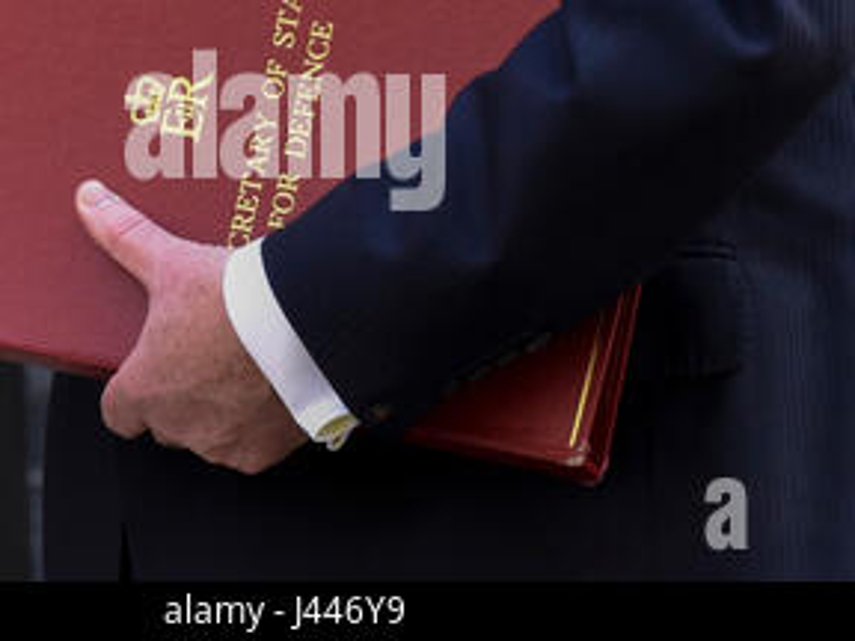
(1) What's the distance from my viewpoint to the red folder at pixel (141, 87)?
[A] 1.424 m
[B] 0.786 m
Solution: [A]
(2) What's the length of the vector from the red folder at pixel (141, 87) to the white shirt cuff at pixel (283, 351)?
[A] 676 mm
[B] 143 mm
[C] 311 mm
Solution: [B]
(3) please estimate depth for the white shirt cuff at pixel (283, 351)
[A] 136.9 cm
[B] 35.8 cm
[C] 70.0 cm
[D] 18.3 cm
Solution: [A]
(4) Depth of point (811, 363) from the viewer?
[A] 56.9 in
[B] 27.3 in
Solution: [A]
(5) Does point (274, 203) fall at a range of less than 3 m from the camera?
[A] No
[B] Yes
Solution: [B]
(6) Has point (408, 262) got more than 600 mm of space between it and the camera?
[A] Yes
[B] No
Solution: [A]
